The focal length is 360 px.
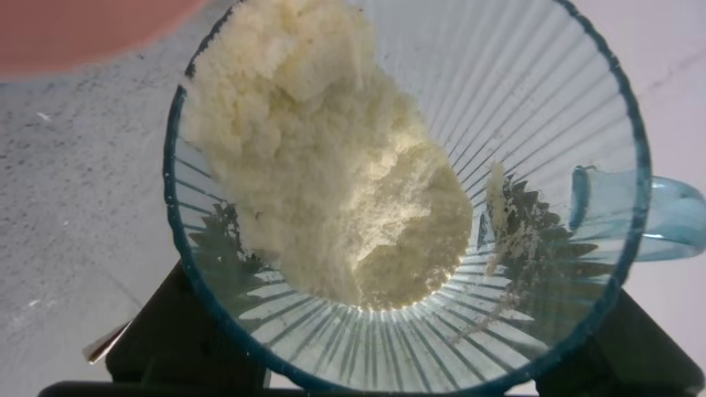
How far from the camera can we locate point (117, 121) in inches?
9.83

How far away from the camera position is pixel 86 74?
0.200m

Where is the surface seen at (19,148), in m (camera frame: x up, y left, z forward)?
(0.031, 0.188, 0.202)

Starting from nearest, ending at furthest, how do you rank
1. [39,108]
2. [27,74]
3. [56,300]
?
1. [27,74]
2. [39,108]
3. [56,300]

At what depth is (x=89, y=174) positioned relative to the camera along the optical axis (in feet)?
0.880

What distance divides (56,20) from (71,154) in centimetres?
16.9

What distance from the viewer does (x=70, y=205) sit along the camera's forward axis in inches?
10.85

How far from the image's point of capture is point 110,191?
1.007 ft

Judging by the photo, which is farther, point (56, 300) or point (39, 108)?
point (56, 300)

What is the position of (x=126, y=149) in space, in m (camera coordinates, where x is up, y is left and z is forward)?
(0.042, 0.177, 0.281)

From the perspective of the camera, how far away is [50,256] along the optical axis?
0.306 metres

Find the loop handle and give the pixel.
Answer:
[651,215]

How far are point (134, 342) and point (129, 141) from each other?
0.260 m

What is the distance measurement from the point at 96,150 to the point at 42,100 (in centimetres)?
6.8

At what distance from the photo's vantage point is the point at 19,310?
1.085 feet

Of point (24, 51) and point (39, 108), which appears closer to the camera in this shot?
point (24, 51)

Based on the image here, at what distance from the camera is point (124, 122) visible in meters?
0.256
